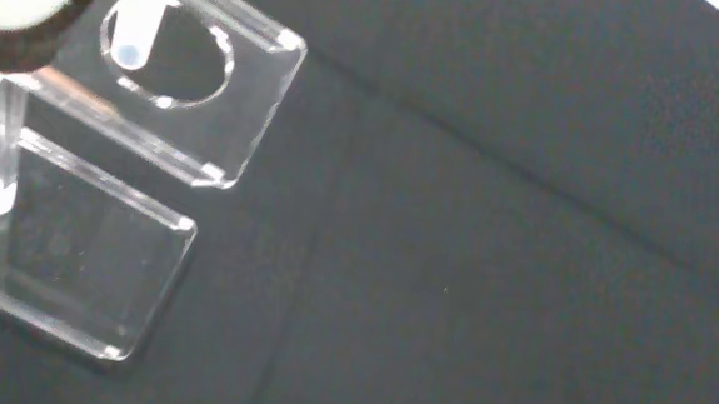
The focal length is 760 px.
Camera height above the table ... 0.409 meters
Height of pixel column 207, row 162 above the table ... 0.185 meters
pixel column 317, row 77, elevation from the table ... 0.000 meters
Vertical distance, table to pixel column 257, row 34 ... 0.185 meters
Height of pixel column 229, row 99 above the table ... 0.185 meters
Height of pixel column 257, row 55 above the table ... 0.185 meters
